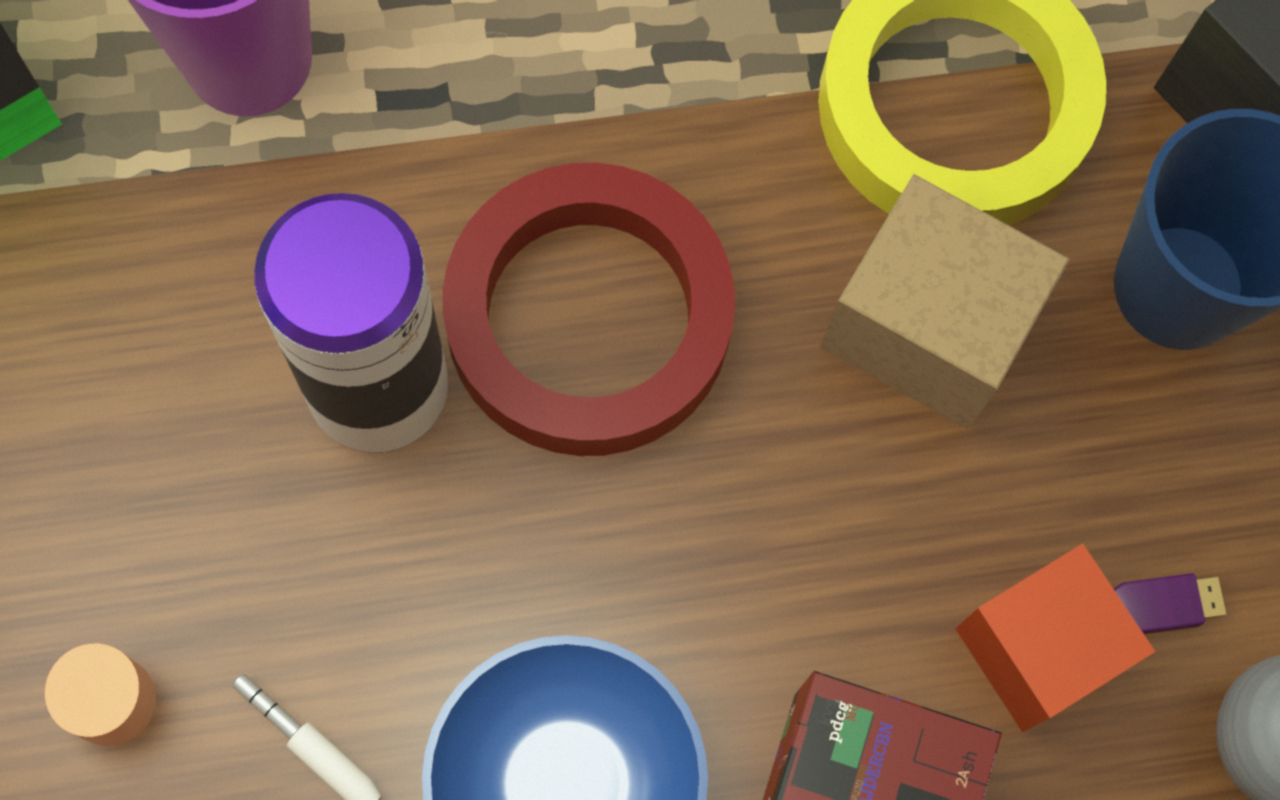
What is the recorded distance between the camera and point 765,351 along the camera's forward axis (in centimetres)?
76.4

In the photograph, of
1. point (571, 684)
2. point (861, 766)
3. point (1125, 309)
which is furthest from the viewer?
point (1125, 309)

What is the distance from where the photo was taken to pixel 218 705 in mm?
721

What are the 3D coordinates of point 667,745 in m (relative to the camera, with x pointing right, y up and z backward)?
(0.010, -0.122, -0.711)

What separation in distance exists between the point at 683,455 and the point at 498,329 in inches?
3.36

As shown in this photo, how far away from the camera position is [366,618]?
731 millimetres

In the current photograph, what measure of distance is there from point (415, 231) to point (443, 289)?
0.137 feet

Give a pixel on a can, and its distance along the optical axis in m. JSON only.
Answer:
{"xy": [354, 319], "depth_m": 0.622}

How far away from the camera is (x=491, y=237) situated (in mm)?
747

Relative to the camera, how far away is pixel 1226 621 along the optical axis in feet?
2.430

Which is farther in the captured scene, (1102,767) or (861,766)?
(1102,767)

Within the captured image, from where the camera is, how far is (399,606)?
733 millimetres

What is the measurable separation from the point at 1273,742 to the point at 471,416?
1.008 feet

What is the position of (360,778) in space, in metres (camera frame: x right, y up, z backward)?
(-0.098, -0.133, -0.705)

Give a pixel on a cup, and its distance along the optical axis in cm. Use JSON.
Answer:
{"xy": [1206, 232], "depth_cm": 77.6}

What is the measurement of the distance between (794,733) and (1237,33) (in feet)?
0.989

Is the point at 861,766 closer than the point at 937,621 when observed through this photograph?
Yes

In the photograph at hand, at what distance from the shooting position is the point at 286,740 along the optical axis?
2.357 ft

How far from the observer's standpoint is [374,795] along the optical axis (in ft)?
2.313
